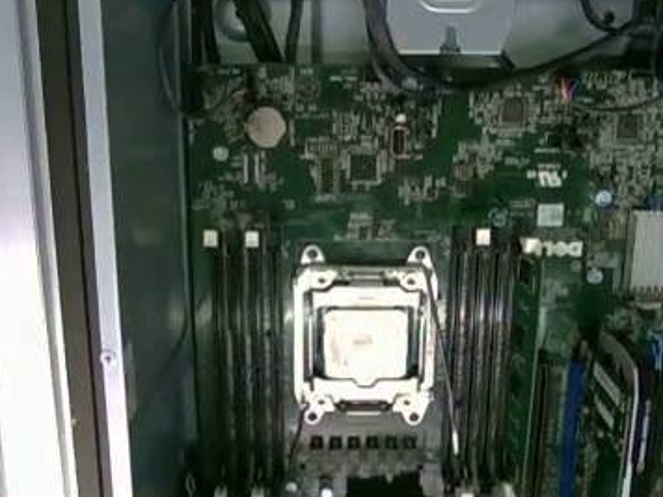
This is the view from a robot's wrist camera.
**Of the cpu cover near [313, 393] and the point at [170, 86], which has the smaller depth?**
The point at [170, 86].

